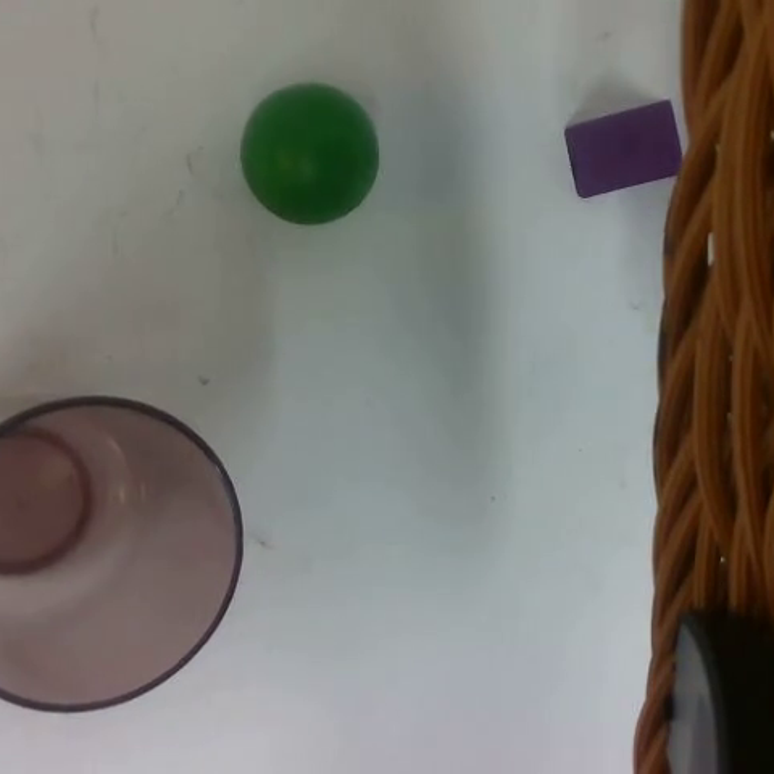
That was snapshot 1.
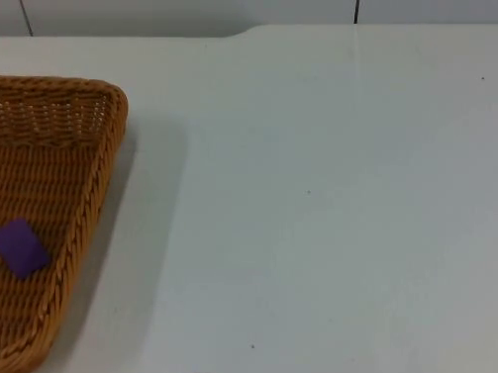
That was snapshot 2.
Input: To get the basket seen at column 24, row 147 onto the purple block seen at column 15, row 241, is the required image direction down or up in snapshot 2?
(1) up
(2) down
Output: (2)
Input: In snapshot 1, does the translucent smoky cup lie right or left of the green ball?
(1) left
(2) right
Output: (1)
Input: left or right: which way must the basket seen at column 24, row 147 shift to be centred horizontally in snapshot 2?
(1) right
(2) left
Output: (1)
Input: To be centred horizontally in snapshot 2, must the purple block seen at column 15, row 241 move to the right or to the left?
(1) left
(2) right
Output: (2)
